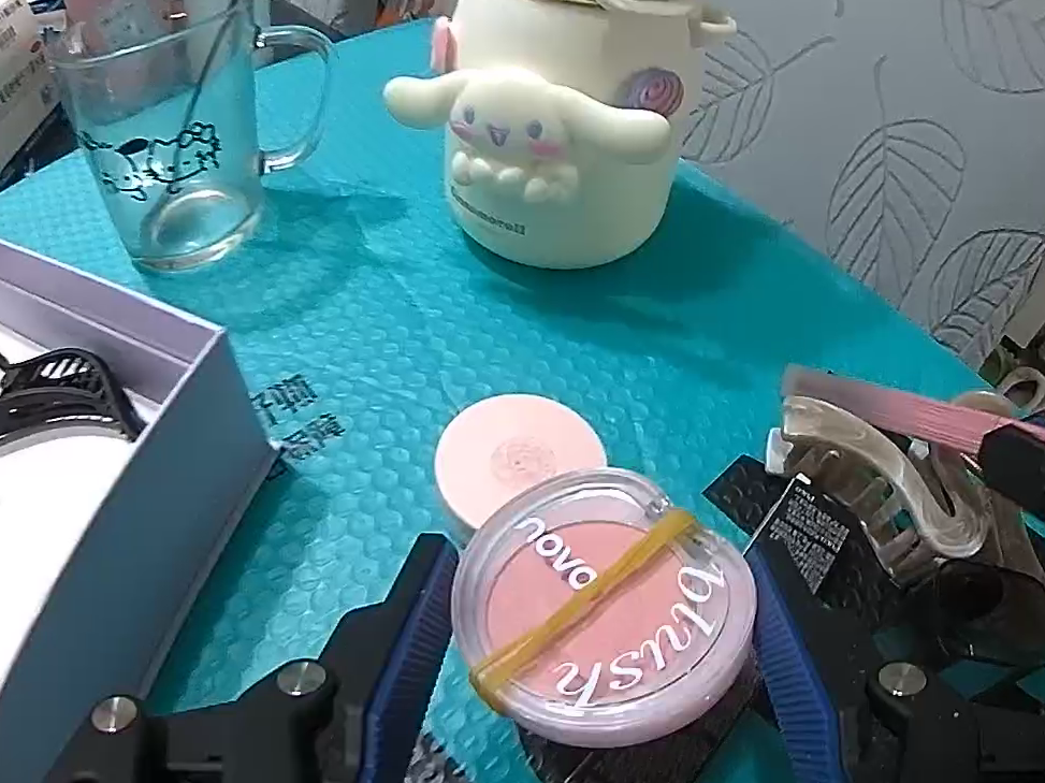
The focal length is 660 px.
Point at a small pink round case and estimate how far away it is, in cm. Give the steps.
Position in the image: (521, 459)
Edge pixels: (436, 484), (578, 416)
Size in the image = sqrt((578 - 436)**2 + (484 - 416)**2) = 157 px
Real size ~ 4.7 cm
Depth = focal length * real size / size in the image = 660 * 4.7 / 157 = 19.8 cm
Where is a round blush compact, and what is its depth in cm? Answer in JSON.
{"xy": [603, 607], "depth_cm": 10.6}
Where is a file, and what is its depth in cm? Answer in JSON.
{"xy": [919, 412], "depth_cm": 17.6}
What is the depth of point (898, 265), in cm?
37.3
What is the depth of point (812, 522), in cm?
19.0
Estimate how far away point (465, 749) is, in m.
0.152
